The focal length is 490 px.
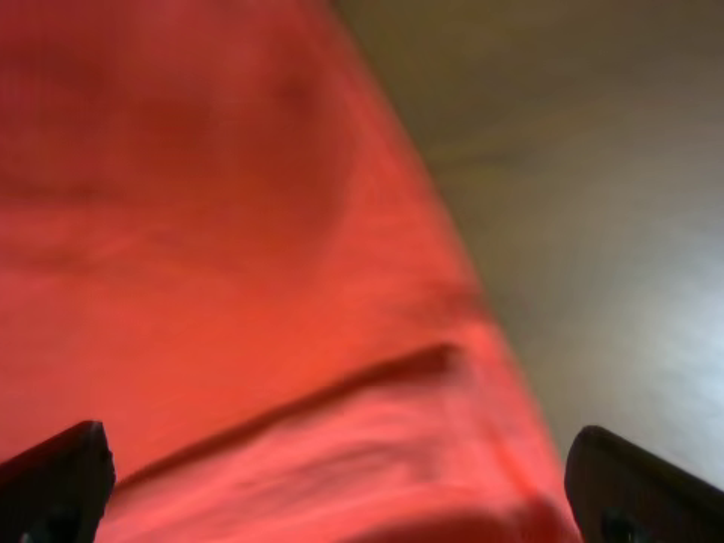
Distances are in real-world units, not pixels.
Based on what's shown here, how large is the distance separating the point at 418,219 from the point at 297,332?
2.87 inches

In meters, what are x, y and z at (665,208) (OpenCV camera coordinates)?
(0.106, -0.022, 0.175)

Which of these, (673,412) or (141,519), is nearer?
(673,412)

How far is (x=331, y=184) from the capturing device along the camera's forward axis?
0.641 feet

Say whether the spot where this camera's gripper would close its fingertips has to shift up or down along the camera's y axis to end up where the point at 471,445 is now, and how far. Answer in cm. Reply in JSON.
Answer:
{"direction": "down", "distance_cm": 4.1}

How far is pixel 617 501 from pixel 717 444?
0.150 m

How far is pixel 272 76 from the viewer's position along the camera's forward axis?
0.619 feet

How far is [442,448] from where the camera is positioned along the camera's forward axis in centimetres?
21.7

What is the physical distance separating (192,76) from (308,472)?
18.6 cm

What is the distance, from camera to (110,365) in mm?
243

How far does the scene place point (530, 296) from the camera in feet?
0.630

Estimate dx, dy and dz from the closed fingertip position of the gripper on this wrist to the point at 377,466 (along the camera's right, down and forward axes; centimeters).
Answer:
(1.2, 5.6, 13.2)

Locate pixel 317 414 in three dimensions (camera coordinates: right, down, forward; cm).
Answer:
(-2.1, 6.6, 22.5)

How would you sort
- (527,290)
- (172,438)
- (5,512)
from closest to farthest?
(5,512), (527,290), (172,438)

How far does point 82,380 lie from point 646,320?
263 millimetres

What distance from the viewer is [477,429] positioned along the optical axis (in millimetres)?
212

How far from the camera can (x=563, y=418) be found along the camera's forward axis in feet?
0.665

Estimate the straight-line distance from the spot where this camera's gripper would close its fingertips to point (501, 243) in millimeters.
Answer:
119

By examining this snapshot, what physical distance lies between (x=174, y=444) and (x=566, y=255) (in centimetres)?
20.7

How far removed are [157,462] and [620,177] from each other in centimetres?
25.2

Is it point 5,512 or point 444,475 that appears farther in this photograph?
point 444,475

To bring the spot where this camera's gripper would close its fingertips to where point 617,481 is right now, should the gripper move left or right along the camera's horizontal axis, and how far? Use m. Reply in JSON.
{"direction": "right", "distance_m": 0.046}

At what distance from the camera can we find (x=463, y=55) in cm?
17.4

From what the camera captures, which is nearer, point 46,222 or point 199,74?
point 199,74

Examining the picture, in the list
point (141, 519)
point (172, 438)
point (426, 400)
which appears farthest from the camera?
point (141, 519)

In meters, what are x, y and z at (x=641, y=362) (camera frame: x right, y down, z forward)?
(0.107, 0.035, 0.191)

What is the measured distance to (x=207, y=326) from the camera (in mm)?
225
